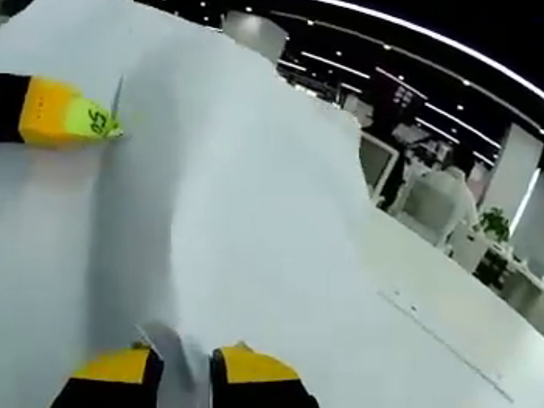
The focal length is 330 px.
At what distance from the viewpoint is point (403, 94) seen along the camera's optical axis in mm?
2754

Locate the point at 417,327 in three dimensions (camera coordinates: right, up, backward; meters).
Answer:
(0.200, -0.156, -0.380)

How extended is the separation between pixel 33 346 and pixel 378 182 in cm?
222.4

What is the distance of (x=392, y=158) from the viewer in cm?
206.0

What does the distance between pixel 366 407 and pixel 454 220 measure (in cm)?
228.4

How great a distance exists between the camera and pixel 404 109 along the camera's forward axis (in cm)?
283.8

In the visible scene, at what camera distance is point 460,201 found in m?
2.087

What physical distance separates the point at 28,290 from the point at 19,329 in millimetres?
32

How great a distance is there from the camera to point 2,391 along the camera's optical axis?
0.096 m

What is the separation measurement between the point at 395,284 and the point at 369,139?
5.904 ft

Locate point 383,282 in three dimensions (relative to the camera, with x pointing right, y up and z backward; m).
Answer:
(0.171, -0.113, -0.461)

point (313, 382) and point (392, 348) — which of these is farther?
point (392, 348)

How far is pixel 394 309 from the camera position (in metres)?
0.398

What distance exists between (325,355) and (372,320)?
0.114 meters

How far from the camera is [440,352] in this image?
0.346 metres

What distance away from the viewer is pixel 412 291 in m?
0.490

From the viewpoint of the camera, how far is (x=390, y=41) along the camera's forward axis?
4.778 meters

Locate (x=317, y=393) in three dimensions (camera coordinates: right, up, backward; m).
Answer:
(0.041, -0.135, -0.210)

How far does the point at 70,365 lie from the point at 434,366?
1.180 feet
